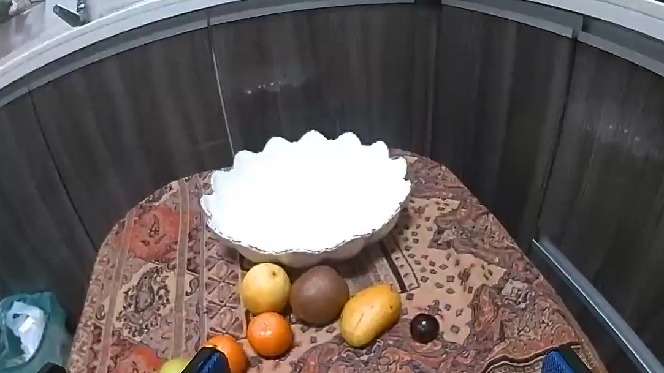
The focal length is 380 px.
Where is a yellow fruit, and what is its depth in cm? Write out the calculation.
Position in the image: (265, 288)
Endpoints: (262, 263), (267, 311)
Size in the image = √((267 - 262)² + (311 - 263)²) = 48 px
Physical size ≈ 4.9 cm
Distance = focal length · physical size / size in the image = 380 · 4.9 / 48 = 38.8 cm
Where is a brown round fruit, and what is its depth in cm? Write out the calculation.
Position in the image: (319, 293)
Endpoints: (297, 318), (340, 275)
Size in the image = √((340 - 297)² + (318 - 275)²) = 61 px
Physical size ≈ 6.3 cm
Distance = focal length · physical size / size in the image = 380 · 6.3 / 61 = 39.2 cm
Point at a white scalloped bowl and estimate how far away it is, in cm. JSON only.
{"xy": [306, 202], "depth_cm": 55.3}
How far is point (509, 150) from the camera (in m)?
0.59
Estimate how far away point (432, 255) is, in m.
0.47
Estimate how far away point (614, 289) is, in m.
0.44
